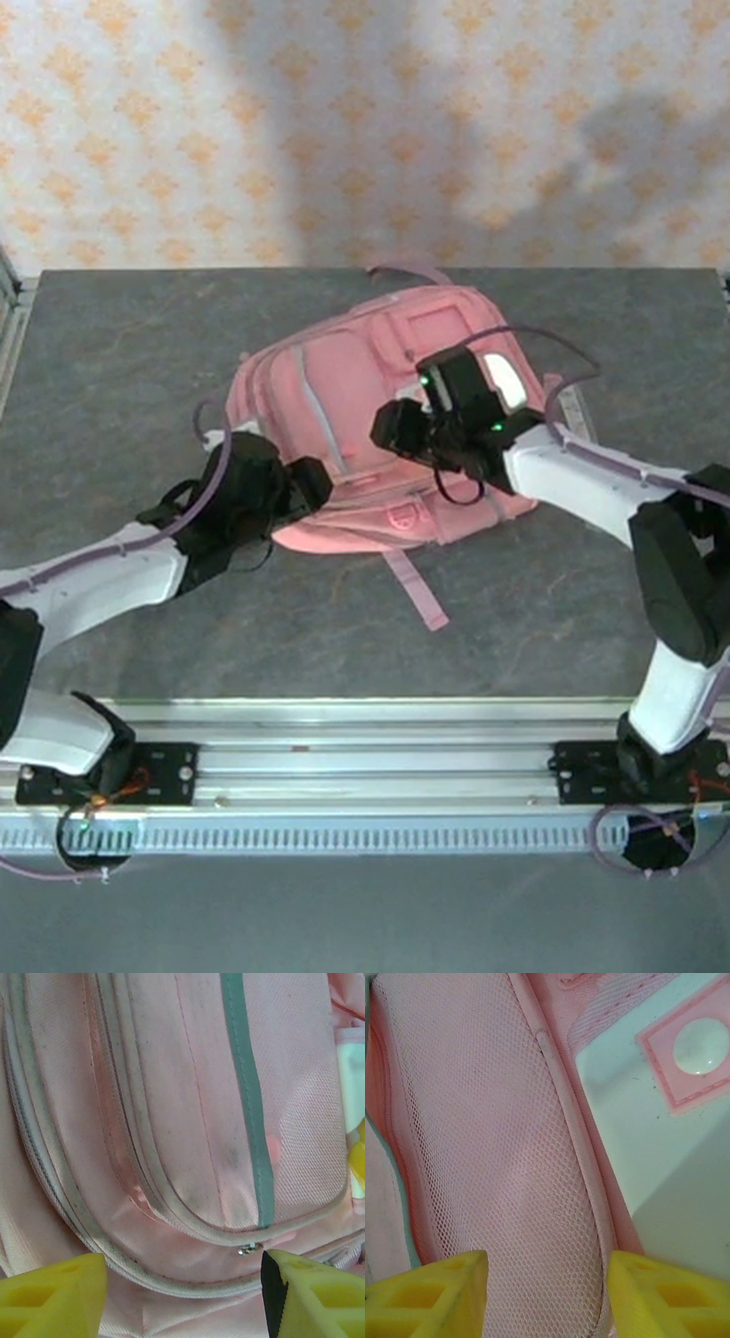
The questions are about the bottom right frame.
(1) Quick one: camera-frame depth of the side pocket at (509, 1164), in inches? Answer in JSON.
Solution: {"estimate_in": 4.5}
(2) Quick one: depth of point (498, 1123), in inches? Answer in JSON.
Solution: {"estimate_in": 4.7}
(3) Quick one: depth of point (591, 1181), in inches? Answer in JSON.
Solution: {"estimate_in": 3.8}
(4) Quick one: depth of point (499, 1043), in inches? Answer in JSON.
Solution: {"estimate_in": 4.7}
